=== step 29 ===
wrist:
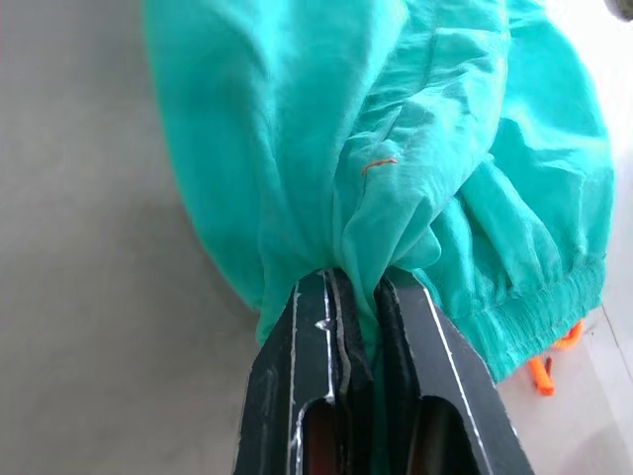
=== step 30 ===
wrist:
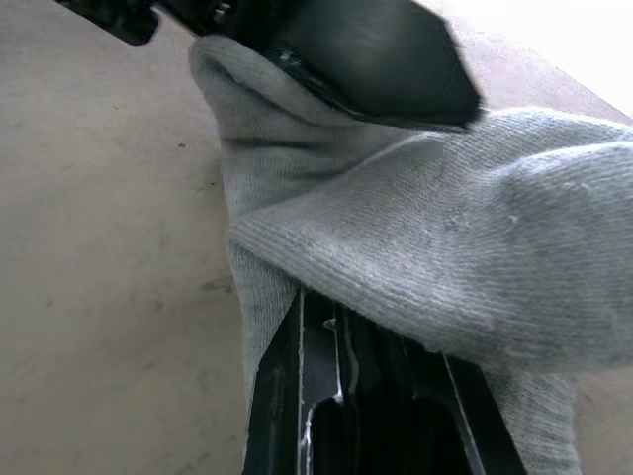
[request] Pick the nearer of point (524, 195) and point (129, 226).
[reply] The nearer one is point (524, 195).
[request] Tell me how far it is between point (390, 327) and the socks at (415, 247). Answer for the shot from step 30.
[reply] Around 16 mm.
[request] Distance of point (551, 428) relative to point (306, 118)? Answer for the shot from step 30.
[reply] They're about 88 mm apart.
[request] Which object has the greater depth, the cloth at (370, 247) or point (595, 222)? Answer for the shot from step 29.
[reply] Point (595, 222), I'd say.
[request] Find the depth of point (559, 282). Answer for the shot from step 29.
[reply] About 125 mm.
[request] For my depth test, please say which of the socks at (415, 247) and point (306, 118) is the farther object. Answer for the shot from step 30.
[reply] Point (306, 118) is further away.
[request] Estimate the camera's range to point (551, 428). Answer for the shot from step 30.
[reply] Roughly 80 mm from the viewpoint.
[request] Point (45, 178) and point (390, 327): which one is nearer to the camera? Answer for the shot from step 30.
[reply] Should be point (390, 327).
